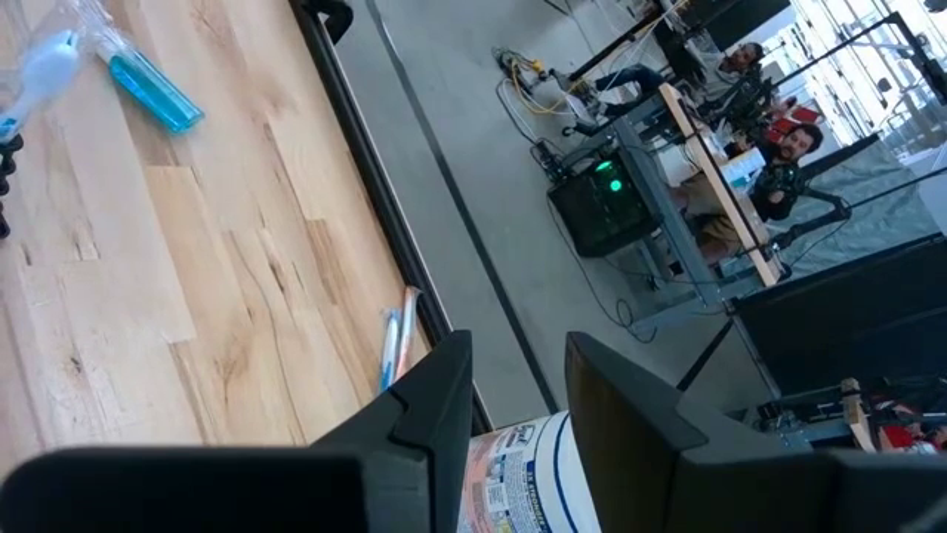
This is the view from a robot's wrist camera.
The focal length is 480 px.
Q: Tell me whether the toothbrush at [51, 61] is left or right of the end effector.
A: left
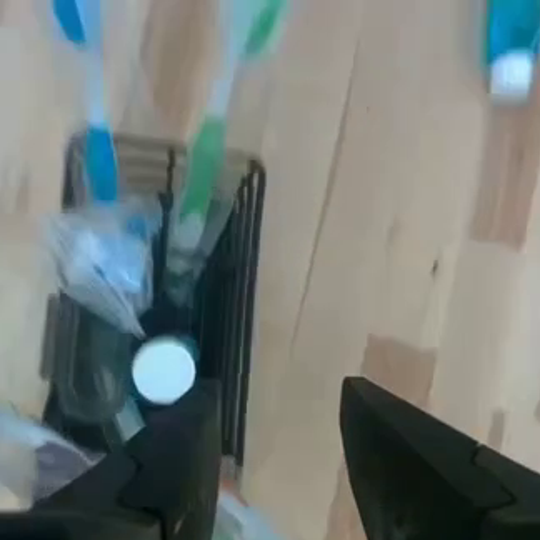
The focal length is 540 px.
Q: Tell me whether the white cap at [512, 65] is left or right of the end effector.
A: right
